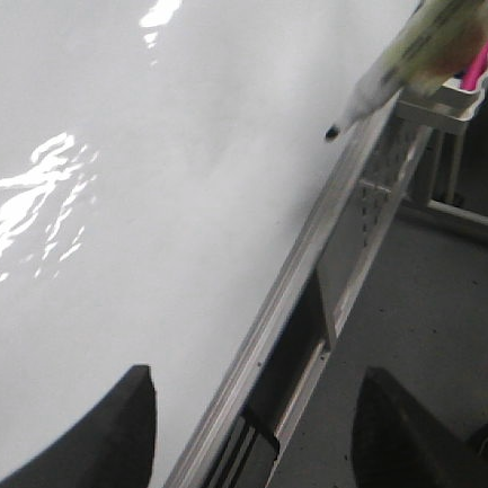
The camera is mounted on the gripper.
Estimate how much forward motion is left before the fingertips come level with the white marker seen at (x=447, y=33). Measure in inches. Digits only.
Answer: 5.0
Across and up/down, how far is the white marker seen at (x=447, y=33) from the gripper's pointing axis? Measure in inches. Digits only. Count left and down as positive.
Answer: (-2.9, -2.9)
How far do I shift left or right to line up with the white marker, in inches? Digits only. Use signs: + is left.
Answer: -2.9
